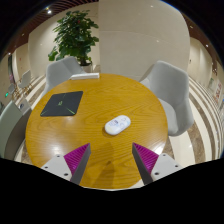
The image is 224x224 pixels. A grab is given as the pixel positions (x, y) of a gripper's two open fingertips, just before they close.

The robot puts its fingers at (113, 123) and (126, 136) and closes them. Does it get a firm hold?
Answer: No

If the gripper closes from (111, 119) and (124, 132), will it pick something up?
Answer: Yes

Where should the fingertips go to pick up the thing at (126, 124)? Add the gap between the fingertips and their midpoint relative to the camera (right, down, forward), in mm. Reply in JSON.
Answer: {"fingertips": [[112, 117], [129, 131]], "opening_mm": 88, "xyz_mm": [33, 48, 336]}

